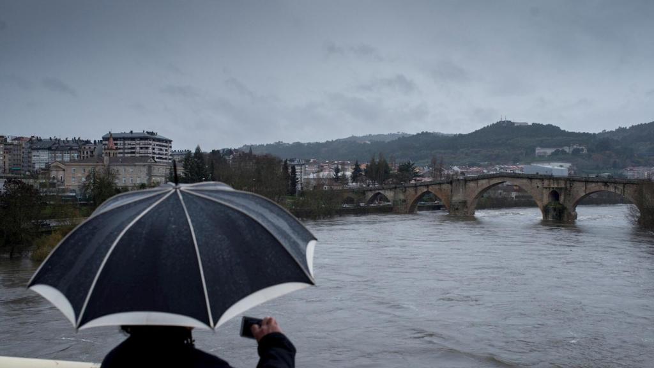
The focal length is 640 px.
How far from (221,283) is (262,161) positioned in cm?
5591

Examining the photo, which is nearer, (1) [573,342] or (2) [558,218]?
(1) [573,342]

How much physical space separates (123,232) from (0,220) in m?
24.0

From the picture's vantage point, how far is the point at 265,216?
2.44 metres

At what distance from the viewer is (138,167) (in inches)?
2477

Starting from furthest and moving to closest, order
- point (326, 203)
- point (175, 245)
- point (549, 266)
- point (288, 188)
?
point (288, 188) → point (326, 203) → point (549, 266) → point (175, 245)

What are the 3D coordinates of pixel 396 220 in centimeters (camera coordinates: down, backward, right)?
(244, -4275, 465)

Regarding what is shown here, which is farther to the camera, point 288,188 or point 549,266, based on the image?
point 288,188

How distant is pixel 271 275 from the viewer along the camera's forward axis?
7.36 feet

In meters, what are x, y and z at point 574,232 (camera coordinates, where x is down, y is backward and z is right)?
(2.34, -30.72, 11.84)

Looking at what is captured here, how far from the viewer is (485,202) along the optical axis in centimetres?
6681

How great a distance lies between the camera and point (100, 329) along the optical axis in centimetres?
1093

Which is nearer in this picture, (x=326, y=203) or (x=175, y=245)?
(x=175, y=245)

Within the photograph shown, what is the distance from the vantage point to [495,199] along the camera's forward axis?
69.9 m

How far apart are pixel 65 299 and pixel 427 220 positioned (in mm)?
41483

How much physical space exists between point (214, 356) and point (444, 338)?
8.61 m

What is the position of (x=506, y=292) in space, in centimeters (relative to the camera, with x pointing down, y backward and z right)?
(239, -1412, 395)

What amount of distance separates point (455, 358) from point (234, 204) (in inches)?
297

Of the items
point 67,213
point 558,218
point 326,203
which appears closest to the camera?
point 67,213

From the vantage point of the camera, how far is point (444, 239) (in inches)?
1086

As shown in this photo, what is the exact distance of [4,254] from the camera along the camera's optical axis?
2361cm

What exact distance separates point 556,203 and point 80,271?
4368 cm

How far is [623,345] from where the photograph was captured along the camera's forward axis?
387 inches
